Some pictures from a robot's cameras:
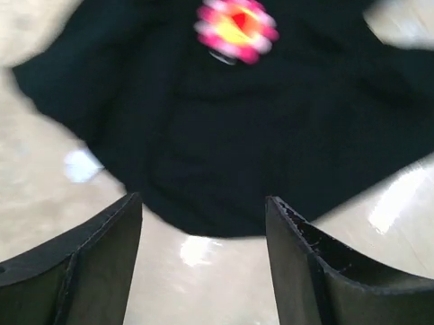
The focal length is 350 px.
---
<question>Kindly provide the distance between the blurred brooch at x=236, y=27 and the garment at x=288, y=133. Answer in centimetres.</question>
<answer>11.7 centimetres</answer>
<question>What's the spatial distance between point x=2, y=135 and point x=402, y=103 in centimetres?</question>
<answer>41.8 centimetres</answer>
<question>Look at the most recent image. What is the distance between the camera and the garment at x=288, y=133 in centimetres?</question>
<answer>33.0 centimetres</answer>
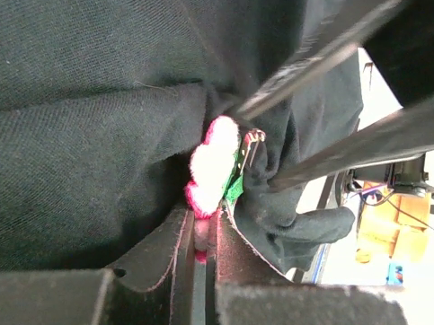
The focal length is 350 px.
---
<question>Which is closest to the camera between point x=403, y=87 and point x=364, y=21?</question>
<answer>Point x=364, y=21</answer>
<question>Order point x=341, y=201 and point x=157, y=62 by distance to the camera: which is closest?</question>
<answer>Point x=157, y=62</answer>
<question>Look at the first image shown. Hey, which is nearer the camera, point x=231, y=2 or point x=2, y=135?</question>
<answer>Point x=231, y=2</answer>
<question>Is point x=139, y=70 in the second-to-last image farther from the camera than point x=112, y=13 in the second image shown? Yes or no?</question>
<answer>Yes</answer>
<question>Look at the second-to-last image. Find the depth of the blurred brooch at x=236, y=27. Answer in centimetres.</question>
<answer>33.7 centimetres</answer>
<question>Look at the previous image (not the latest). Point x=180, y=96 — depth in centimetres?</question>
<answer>35.4 centimetres</answer>
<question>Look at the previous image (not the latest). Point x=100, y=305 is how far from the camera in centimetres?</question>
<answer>10.0 centimetres</answer>
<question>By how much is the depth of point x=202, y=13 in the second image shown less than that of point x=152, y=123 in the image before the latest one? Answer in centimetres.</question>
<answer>22.5 centimetres</answer>
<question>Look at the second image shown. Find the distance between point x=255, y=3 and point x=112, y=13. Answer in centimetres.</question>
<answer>10.3 centimetres</answer>
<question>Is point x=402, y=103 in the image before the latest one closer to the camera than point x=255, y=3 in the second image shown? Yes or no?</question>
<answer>No</answer>
